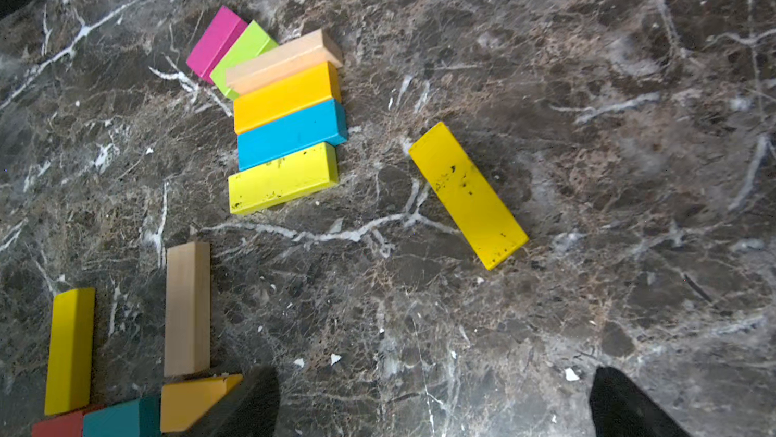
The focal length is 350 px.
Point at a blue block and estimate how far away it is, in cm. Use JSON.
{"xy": [313, 125], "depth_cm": 26.5}
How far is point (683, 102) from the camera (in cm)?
20.5
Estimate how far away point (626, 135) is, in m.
0.211
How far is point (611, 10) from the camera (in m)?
0.228
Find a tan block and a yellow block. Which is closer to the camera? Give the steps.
Tan block: pixel (188, 258), depth: about 27.5 cm
Yellow block: pixel (484, 219), depth: about 21.3 cm
Depths: 21.3 < 27.5
Closer: yellow block
